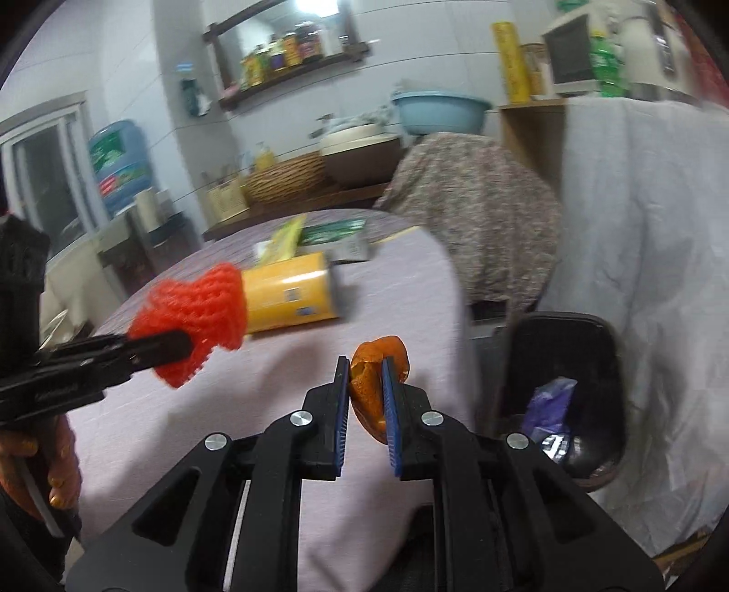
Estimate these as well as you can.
Query: Does the black bin seen at (570, 392) lie farther from the camera than the spot at pixel (495, 455)?
Result: Yes.
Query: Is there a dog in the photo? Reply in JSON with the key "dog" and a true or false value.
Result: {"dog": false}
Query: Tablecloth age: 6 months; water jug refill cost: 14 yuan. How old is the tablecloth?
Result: The tablecloth is 6 months old.
Query: farther from camera: the spot at pixel (239, 162) than the spot at pixel (375, 152)?
Result: Yes.
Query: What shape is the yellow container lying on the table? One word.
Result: Cylindrical
Query: Is the spot at pixel (563, 492) farther from the camera than the spot at pixel (220, 139), or is it the other way around?
Result: The spot at pixel (220, 139).
Query: Quick one: depth of the spot at pixel (387, 348)?
Result: Approximately 13.7 centimetres.
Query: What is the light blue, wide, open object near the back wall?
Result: It is a plastic basin.
